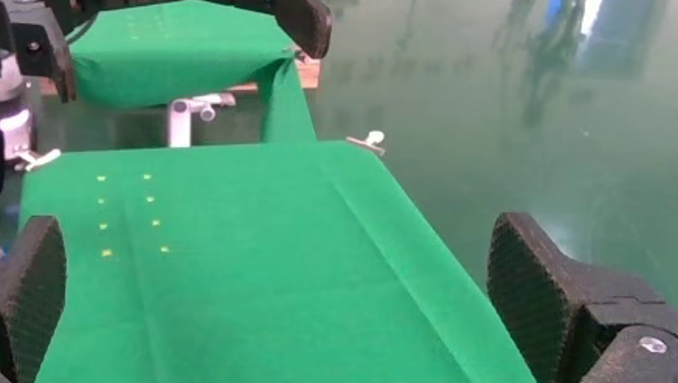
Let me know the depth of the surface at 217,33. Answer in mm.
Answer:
Approximately 1664 millimeters.
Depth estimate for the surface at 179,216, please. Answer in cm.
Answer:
98.2 centimeters.
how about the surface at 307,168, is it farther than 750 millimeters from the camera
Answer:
Yes.
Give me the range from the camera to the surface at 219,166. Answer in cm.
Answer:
Depth: 110.8 centimeters.
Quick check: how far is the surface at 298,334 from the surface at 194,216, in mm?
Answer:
They're about 279 millimeters apart.
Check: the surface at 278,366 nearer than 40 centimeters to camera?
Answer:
No.
